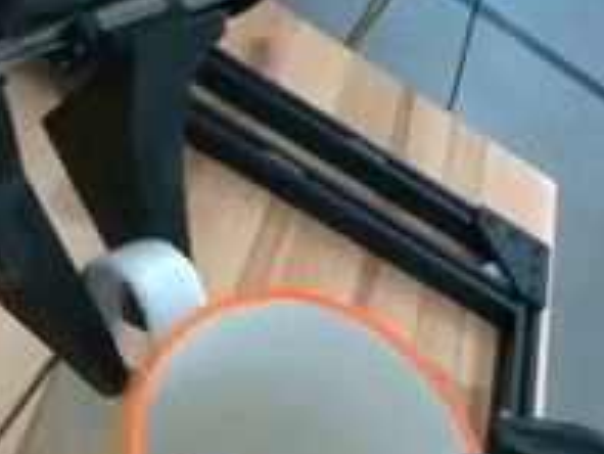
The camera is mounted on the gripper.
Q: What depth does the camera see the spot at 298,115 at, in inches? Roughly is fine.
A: 26 inches, roughly.
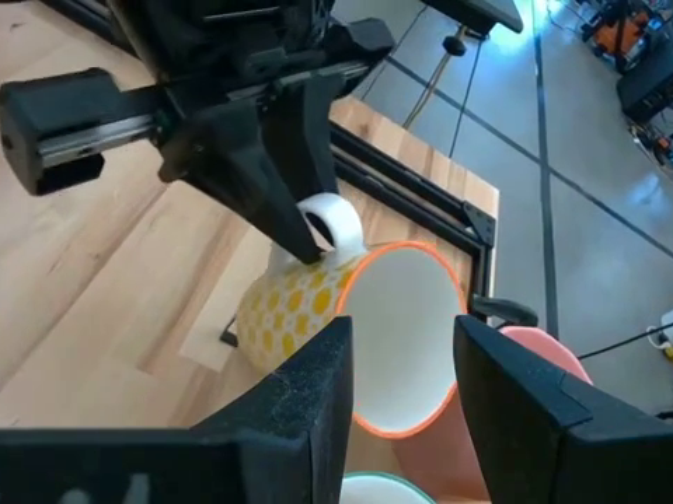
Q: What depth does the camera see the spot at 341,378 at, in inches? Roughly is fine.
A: 3 inches, roughly.
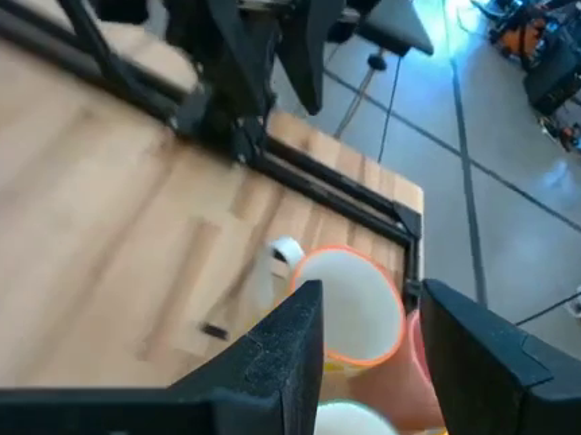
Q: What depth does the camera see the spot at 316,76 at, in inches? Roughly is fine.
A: 11 inches, roughly.
